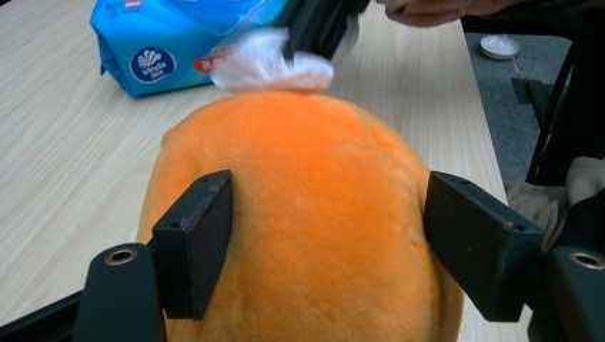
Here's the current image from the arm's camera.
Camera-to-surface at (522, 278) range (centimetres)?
Roughly 6.3 cm.
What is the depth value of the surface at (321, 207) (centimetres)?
It's 8.3 cm away.
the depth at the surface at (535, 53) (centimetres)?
Around 139.1 cm.
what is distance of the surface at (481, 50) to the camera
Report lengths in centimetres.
Approximately 138.8 cm.
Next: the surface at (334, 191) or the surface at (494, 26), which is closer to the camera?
The surface at (334, 191) sits closer.
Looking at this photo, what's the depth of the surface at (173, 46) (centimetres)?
Close to 24.4 cm.
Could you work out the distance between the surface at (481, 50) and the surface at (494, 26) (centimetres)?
About 10.5 cm apart.
